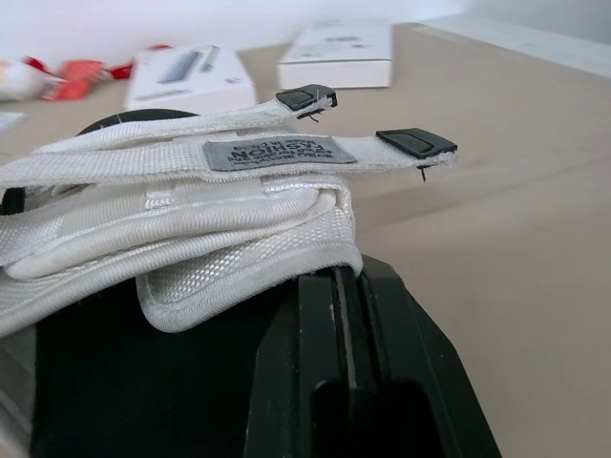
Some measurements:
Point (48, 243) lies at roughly 3.2 inches from the camera.
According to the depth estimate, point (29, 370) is 3.7 inches from the camera.
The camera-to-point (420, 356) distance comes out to 2.4 inches.
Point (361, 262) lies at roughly 3.3 inches from the camera.
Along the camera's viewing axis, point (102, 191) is 3.5 inches out.
